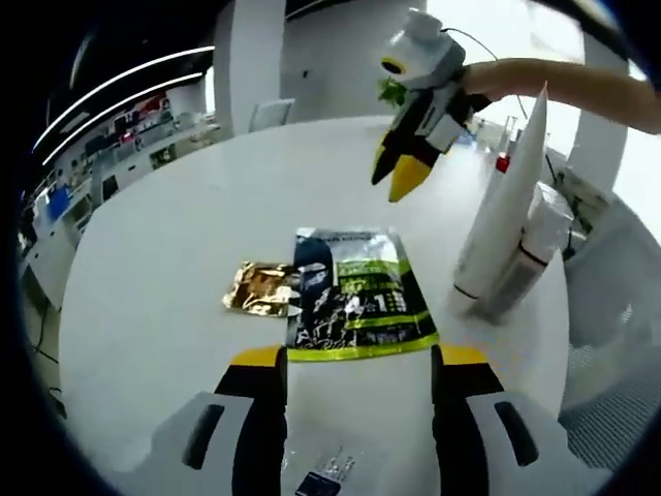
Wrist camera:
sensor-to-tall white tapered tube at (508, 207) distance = 10.2cm
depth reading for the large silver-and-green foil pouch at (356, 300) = 18.7cm
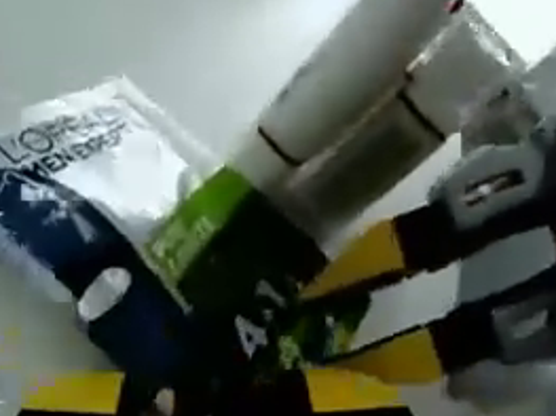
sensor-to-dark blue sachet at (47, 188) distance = 13.1cm
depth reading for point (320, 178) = 19.9cm
